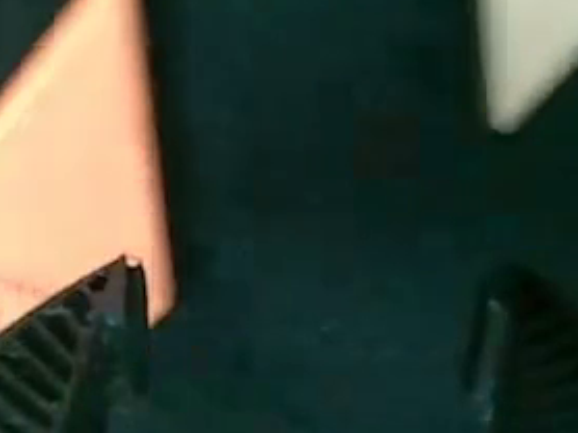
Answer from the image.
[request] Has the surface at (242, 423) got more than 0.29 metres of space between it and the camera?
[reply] no
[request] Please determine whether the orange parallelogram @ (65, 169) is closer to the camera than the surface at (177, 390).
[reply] yes
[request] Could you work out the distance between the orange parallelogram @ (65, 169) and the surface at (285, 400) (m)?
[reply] 0.053 metres
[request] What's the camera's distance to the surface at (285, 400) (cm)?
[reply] 14.7 centimetres
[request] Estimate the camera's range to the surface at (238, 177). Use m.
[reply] 0.126 metres
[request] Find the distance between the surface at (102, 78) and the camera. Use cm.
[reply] 11.0 centimetres
